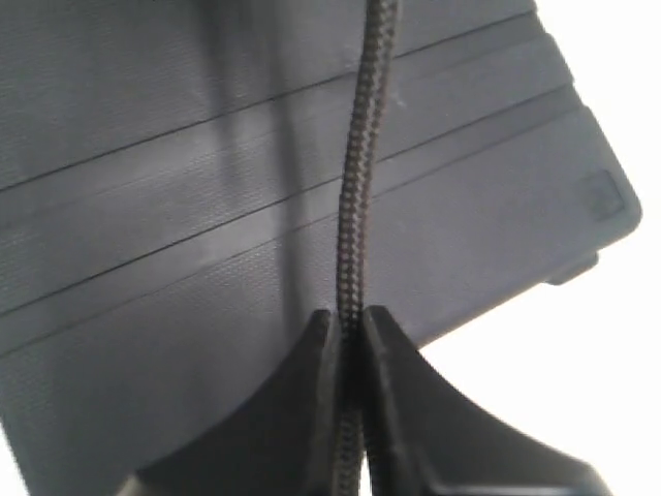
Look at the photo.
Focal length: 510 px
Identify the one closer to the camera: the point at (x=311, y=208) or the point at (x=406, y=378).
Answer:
the point at (x=406, y=378)
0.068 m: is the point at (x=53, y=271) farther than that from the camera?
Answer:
yes
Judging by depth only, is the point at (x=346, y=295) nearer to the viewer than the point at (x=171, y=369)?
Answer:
yes
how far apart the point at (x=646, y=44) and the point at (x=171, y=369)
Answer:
0.344 m
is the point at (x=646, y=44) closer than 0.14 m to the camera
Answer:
no
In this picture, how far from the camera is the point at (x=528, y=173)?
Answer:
0.216 m
